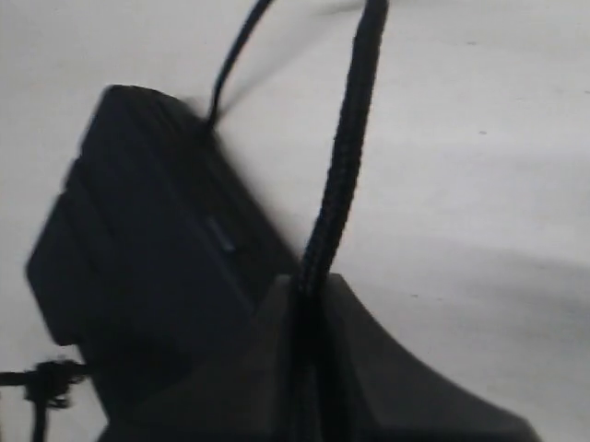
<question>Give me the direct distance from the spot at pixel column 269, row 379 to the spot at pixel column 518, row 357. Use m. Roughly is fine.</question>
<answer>0.18 meters.</answer>
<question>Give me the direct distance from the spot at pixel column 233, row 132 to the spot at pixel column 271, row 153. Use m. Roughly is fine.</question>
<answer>0.04 meters.</answer>
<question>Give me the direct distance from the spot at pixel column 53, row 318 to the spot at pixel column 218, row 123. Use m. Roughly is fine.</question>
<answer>0.20 meters.</answer>
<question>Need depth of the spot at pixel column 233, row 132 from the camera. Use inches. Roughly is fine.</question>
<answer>12 inches.</answer>
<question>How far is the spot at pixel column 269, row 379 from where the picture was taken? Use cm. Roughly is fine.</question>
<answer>7 centimeters.</answer>
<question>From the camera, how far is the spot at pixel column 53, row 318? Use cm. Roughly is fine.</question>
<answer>36 centimeters.</answer>
